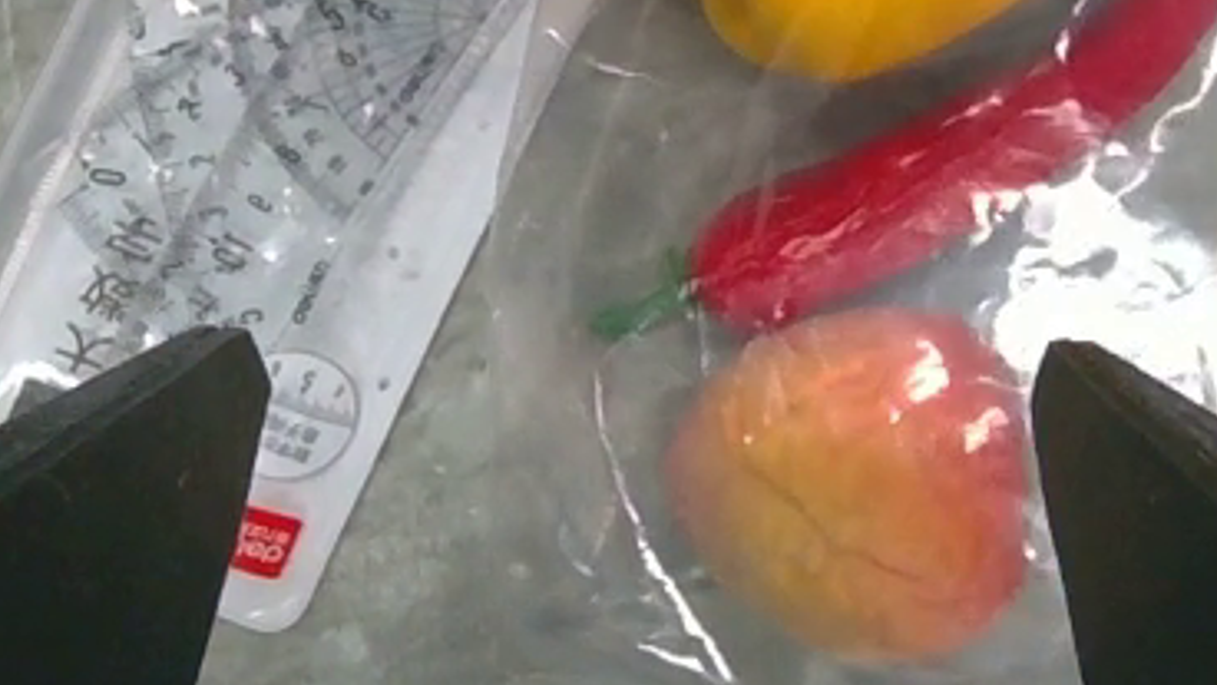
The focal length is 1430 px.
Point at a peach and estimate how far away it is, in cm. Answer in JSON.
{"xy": [844, 461], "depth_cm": 23.8}
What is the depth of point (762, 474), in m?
0.238
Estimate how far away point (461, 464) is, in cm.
27.5
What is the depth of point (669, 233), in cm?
27.8
